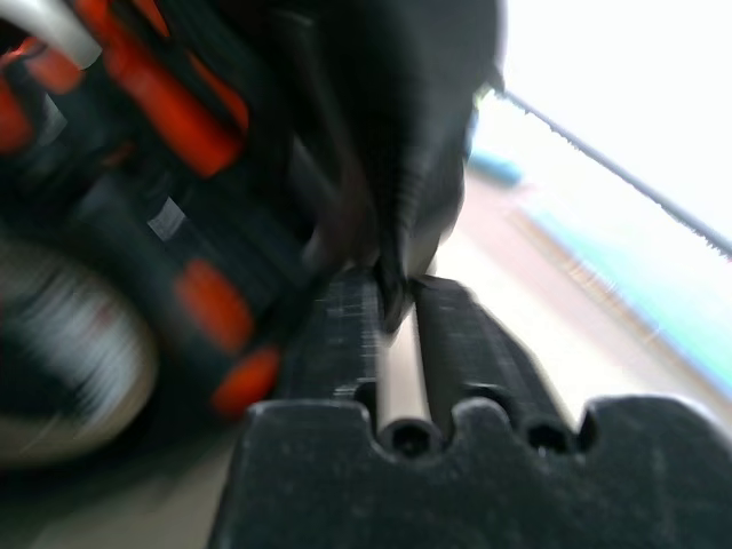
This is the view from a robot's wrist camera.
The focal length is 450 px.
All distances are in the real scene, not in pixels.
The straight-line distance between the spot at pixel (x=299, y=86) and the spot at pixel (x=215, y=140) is 1.8 in.
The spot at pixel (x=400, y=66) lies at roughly 4.3 in from the camera.
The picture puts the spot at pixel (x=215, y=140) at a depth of 6.1 in.
